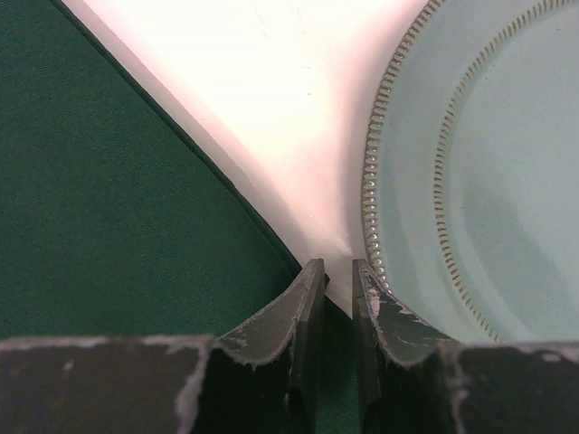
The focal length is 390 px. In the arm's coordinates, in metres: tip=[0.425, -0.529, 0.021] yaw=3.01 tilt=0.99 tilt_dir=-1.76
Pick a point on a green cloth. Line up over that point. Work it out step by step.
Green cloth: pixel (114, 243)
Going straight down, the gripper lands at: (337, 267)
Error right in the picture ≈ -0.077 m
Error up in the picture ≈ 0.009 m
Picture right, in the arm's axes = (cos(yaw), sin(yaw)) = (cos(3.01), sin(3.01)) = (-0.991, 0.131)
Picture up, in the arm's axes = (-sin(yaw), cos(yaw)) = (-0.131, -0.991)
Move = error right * picture right + error up * picture up = -0.077 * (-0.991, 0.131) + 0.009 * (-0.131, -0.991) = (0.075, -0.019) m
Target = tip + move = (0.425, -0.529) + (0.075, -0.019) = (0.500, -0.548) m
Length of the move = sqrt(0.075^2 + (-0.019)^2) = 0.077 m
Lined up before the move (within 0.02 m)? 0.077 >= 0.02, so no
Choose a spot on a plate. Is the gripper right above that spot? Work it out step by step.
Plate: pixel (540, 198)
Going straight down, the gripper lands at: (337, 267)
Error right in the picture ≈ 0.078 m
Error up in the picture ≈ 0.025 m
Picture right, in the arm's axes = (cos(yaw), sin(yaw)) = (cos(3.01), sin(3.01)) = (-0.991, 0.131)
Picture up, in the arm's axes = (-sin(yaw), cos(yaw)) = (-0.131, -0.991)
Move = error right * picture right + error up * picture up = 0.078 * (-0.991, 0.131) + 0.025 * (-0.131, -0.991) = (-0.081, -0.015) m
Target = tip + move = (0.425, -0.529) + (-0.081, -0.015) = (0.344, -0.544) m
Length of the move = sqrt((-0.081)^2 + (-0.015)^2) = 0.082 m
Lined up (within 0.02 m)? 0.082 >= 0.02, so no
